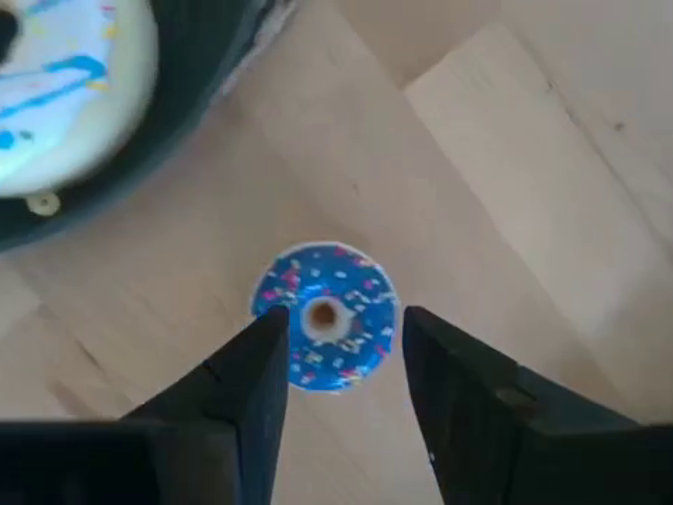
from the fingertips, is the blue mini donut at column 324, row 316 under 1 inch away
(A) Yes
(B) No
(B)

